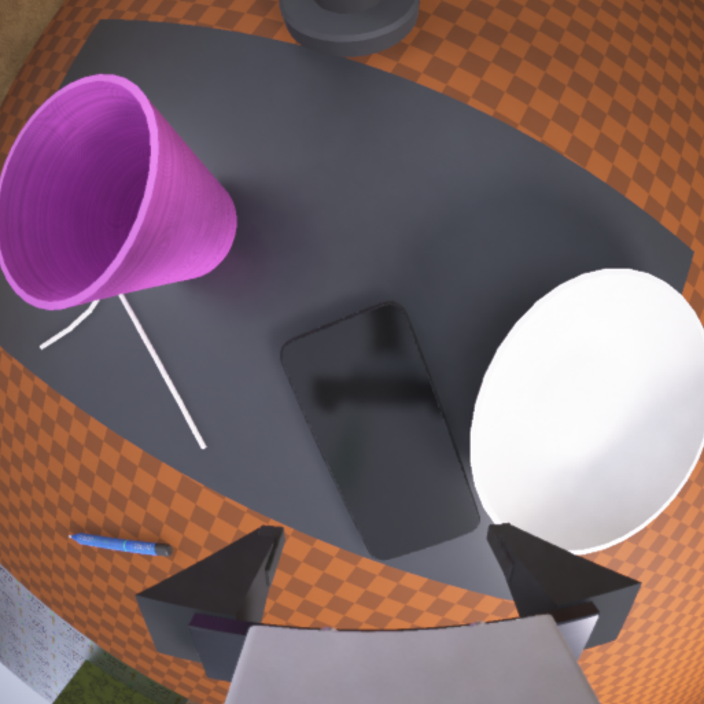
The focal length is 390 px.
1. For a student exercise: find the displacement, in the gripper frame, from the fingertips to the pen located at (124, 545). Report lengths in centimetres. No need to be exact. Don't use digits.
left: twenty centimetres / down: ten centimetres / forward: nine centimetres
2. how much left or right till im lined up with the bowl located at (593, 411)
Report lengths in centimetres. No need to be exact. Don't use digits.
right: fourteen centimetres
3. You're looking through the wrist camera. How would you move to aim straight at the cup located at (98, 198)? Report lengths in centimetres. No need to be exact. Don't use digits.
left: fifteen centimetres / up: fifteen centimetres
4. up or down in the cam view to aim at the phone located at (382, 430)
up
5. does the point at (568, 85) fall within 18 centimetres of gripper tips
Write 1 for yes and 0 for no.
0
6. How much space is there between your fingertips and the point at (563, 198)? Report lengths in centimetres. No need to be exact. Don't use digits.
twenty-one centimetres
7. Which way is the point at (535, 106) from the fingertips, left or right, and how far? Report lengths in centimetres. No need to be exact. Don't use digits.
right: ten centimetres
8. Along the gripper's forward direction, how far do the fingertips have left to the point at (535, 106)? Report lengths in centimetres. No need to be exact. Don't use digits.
nine centimetres
